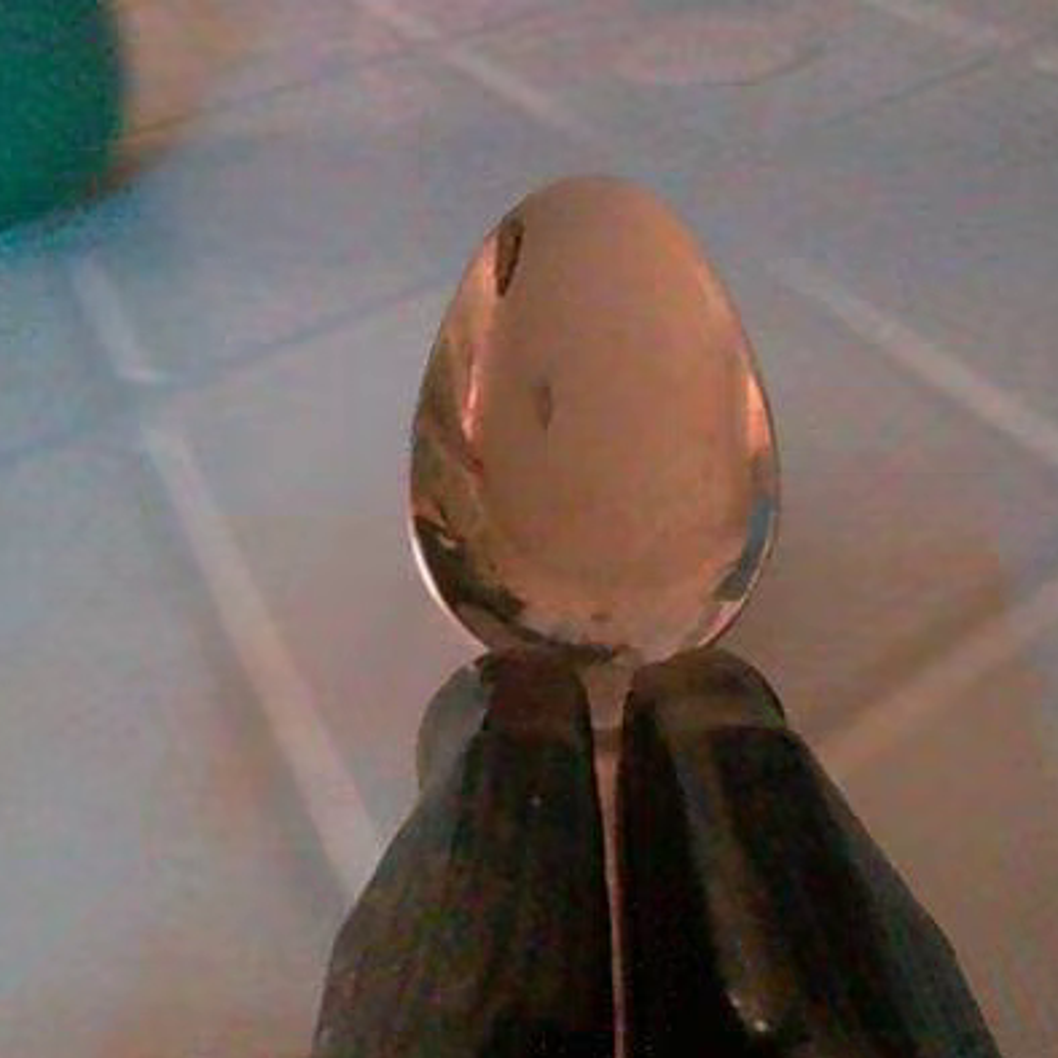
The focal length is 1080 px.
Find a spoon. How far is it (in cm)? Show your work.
Location: (597, 428)
Edges: (577, 648), (623, 183)
Apparent size = sqrt((623 - 577)^2 + (648 - 183)^2) = 467 px
Actual size: about 5.4 cm
Depth = focal length * actual size / apparent size = 1080 * 5.4 / 467 = 12.5 cm
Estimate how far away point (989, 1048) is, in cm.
6.0
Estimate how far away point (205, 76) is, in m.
0.256
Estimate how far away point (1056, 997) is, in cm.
9.8
